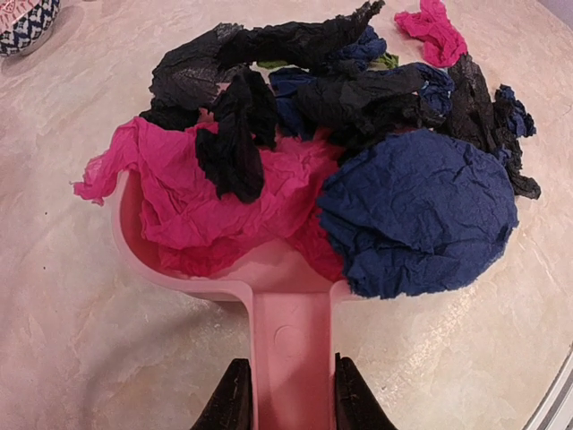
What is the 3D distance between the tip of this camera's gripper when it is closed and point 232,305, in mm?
68

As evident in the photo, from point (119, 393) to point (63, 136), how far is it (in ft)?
0.602

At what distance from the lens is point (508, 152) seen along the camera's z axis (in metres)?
0.161

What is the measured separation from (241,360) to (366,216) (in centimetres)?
5.7

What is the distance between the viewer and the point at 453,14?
254 mm

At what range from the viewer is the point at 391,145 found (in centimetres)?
10.6

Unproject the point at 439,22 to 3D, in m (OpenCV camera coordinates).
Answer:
(0.129, -0.164, 0.214)

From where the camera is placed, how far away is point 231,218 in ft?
0.322

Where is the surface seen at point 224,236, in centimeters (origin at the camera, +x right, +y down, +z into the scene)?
(-2.0, 0.7, 10.0)

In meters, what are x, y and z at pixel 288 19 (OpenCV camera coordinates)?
(0.001, -0.168, 0.235)

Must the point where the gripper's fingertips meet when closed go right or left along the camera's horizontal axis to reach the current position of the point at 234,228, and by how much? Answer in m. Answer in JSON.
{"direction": "left", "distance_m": 0.018}

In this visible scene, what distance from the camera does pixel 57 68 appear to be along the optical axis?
0.221 m

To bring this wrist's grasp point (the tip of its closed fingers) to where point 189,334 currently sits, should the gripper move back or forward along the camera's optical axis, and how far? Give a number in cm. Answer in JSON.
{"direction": "forward", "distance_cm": 5.5}

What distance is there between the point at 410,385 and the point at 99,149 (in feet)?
0.786

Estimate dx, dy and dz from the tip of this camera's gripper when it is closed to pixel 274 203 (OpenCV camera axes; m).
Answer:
(-0.005, -0.054, 0.006)

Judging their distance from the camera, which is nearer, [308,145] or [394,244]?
[394,244]

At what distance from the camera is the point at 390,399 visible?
0.138 metres

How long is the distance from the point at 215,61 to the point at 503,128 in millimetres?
191

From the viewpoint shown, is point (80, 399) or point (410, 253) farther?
point (80, 399)

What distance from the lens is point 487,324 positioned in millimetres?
150

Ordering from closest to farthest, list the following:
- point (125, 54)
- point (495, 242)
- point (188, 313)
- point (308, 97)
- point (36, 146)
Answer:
point (495, 242), point (308, 97), point (188, 313), point (36, 146), point (125, 54)

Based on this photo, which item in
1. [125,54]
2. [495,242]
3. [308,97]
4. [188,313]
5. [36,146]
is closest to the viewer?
[495,242]

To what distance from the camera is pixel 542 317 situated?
0.150 m

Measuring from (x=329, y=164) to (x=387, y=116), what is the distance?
31mm

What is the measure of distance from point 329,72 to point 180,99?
0.068 meters

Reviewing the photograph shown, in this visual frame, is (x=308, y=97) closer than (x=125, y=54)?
Yes

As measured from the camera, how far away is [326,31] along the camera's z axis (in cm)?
13.3
